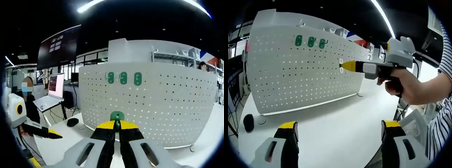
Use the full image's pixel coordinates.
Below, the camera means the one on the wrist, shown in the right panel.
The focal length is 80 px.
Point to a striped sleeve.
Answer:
(448, 62)

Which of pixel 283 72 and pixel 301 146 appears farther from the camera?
pixel 283 72

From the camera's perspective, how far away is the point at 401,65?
0.12 metres

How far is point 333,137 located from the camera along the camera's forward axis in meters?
0.24

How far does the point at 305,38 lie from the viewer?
24.1 centimetres

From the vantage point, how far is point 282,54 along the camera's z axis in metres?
0.21

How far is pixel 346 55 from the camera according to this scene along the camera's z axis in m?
0.41

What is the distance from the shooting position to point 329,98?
0.45 m

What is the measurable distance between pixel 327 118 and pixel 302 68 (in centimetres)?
24.4

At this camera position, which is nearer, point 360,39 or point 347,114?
point 347,114

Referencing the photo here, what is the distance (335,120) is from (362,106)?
22.5 cm

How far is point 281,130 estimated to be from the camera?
0.199 feet

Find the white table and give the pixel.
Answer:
(331,123)

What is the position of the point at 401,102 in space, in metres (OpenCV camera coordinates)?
(1.071, 0.314, 0.999)

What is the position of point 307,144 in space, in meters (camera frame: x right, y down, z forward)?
(-0.109, 0.201, 0.183)

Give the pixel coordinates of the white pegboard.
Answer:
[294,80]

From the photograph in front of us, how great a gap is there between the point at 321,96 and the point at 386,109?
45.9 cm

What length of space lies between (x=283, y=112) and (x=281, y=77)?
0.17 meters

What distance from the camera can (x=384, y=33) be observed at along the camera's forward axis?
274.8 cm

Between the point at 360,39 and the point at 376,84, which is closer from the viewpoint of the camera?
the point at 376,84
